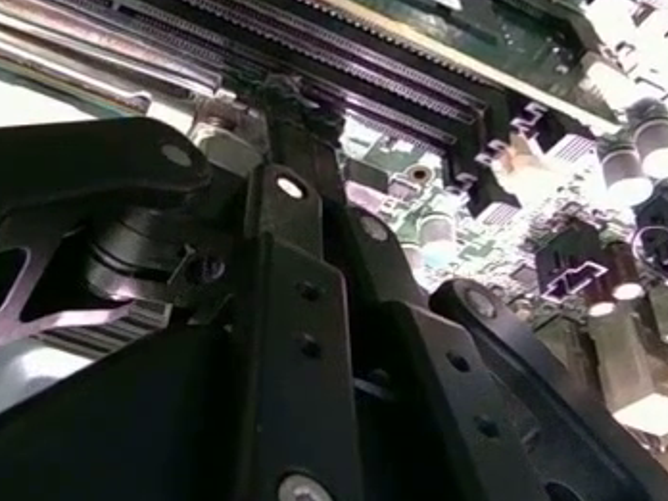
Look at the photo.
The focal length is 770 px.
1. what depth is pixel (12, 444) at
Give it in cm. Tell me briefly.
Pixel (12, 444) appears at a camera distance of 6.2 centimeters.
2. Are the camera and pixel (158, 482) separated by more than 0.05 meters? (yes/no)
Yes
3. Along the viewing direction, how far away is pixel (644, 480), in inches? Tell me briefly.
Relative to the camera, pixel (644, 480) sits at a depth of 3.9 inches.
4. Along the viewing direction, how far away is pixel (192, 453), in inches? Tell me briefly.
Along the camera's viewing axis, pixel (192, 453) is 2.8 inches out.
